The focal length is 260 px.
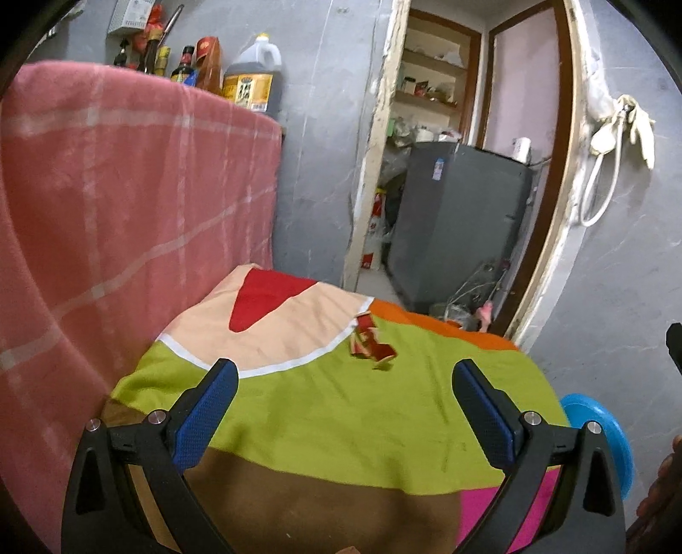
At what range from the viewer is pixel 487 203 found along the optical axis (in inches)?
39.35

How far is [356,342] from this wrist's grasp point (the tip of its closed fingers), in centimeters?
15.5

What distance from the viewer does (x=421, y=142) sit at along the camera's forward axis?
3.842ft

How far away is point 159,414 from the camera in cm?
6.3

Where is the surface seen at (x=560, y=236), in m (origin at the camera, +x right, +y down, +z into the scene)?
(0.776, -0.182, 0.680)

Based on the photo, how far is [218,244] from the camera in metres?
0.293

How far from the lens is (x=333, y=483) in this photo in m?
0.136

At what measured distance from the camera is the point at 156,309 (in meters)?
0.179

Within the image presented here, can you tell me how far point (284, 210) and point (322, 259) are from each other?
0.559 ft

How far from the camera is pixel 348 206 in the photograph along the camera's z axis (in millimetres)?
651

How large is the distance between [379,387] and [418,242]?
1.061m

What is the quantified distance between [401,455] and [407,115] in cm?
205.5

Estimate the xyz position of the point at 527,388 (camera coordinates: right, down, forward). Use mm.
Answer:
(250, 137, 271)

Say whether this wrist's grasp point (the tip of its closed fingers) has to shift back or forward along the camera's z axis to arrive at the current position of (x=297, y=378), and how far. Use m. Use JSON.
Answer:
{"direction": "forward", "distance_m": 0.081}

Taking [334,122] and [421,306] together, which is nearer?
[334,122]

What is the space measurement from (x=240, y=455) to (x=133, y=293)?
0.443 feet

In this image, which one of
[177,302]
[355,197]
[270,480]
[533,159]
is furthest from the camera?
[533,159]

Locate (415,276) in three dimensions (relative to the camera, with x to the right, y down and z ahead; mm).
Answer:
(346, -52, 1210)

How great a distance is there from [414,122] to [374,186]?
146.8 centimetres

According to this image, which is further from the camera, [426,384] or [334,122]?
[334,122]

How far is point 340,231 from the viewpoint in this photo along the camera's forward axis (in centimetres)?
68.1

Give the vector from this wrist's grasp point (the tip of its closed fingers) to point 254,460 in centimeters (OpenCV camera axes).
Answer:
(-5.5, 7.4, 0.1)

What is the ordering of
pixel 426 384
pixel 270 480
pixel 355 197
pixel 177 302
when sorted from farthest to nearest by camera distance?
pixel 355 197, pixel 426 384, pixel 177 302, pixel 270 480

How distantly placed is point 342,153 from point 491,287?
93.7cm

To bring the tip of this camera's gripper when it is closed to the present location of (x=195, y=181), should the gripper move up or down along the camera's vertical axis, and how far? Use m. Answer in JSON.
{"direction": "up", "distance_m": 0.137}

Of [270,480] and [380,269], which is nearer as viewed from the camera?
[270,480]

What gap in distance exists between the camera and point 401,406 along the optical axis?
0.224 meters
